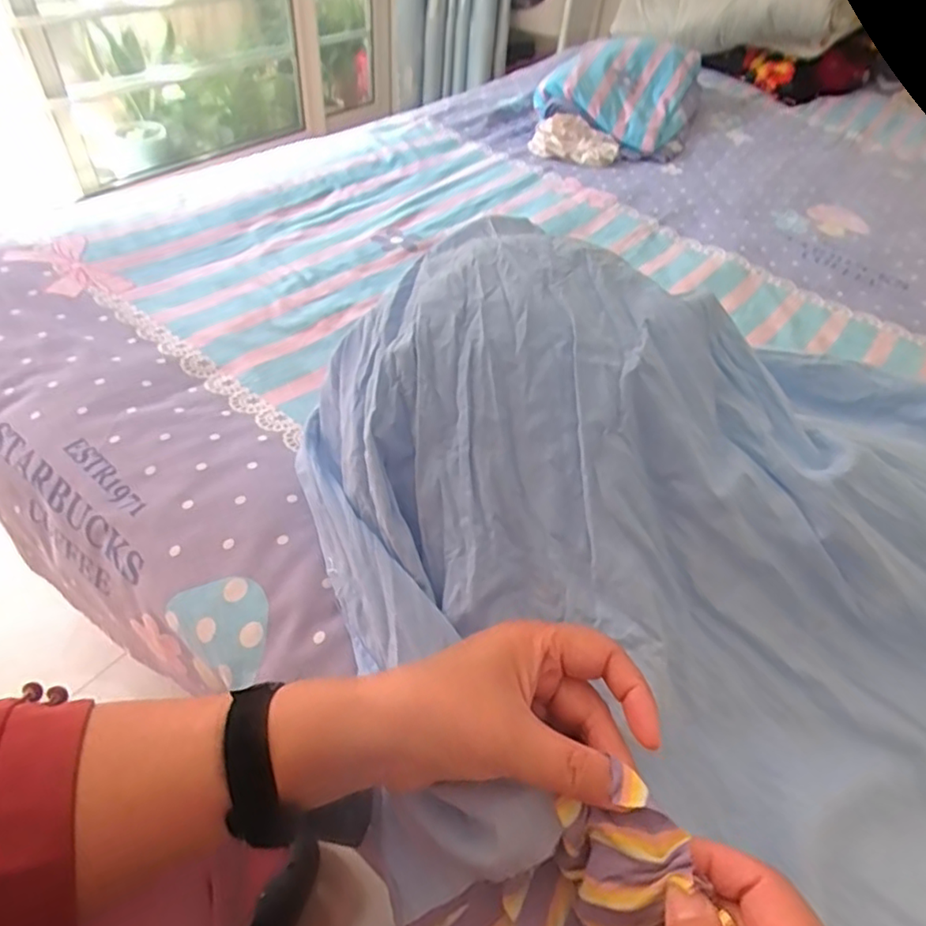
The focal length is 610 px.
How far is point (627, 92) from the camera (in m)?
1.082
